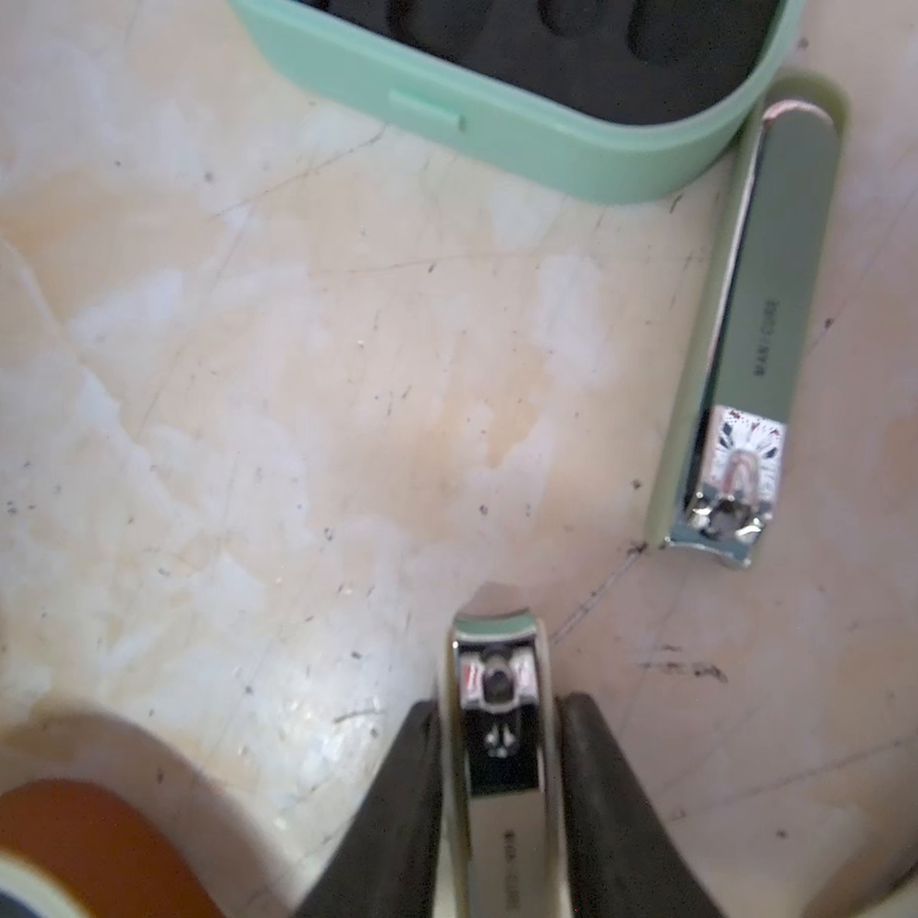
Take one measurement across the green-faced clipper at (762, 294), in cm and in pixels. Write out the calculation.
Real size ≈ 7.7 cm
Opposite edges: (701, 552), (809, 99)
Size in the image = sqrt((809 - 701)^2 + (552 - 99)^2) = 466 px
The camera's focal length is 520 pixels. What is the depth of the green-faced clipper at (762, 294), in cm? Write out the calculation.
Distance from the camera = focal length * real size / size in the image = 520 * 7.7 / 466 = 8.6 cm
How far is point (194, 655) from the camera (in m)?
0.10
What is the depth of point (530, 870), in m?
0.08
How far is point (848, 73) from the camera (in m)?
0.10
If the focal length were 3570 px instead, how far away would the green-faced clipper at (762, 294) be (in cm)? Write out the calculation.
Distance from the camera = focal length * real size / size in the image = 3570 * 7.7 / 466 = 59.0 cm
